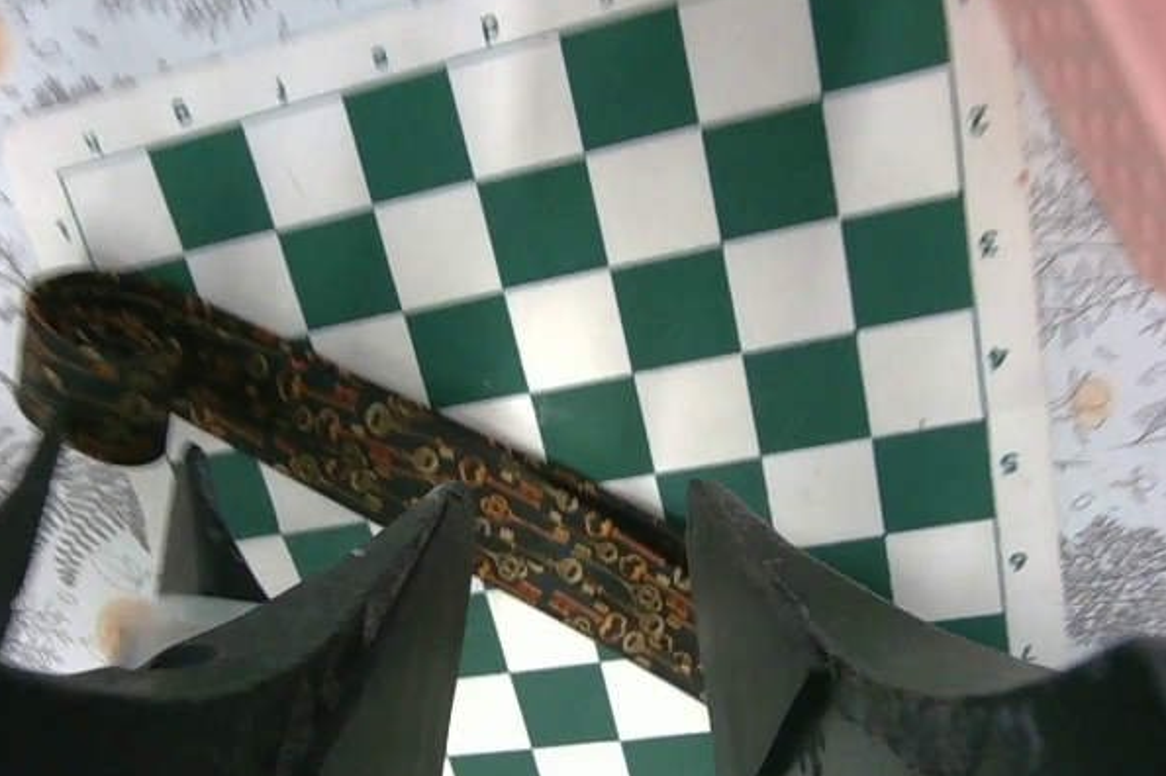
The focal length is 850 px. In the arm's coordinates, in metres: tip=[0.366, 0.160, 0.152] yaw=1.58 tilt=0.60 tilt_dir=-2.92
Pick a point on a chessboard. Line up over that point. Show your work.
Chessboard: at (612, 191)
Going straight down, the gripper lands at: (642, 331)
Error right in the image: about -0.010 m
Error up in the image: about 0.046 m
Image right, in the arm's axes = (cos(yaw), sin(yaw)) = (cos(1.58), sin(1.58)) = (-0.009, 1.000)
Image up, in the arm's axes = (-sin(yaw), cos(yaw)) = (-1.000, -0.009)
Move = error right * image right + error up * image up = -0.010 * (-0.009, 1.000) + 0.046 * (-1.000, -0.009) = (-0.046, -0.010) m
New position = tip + move = (0.366, 0.160) + (-0.046, -0.010) = (0.320, 0.150) m
Length of the move = sqrt((-0.046)^2 + (-0.010)^2) = 0.047 m
Lined up before the move (within 0.02 m)? 0.047 >= 0.02, so no
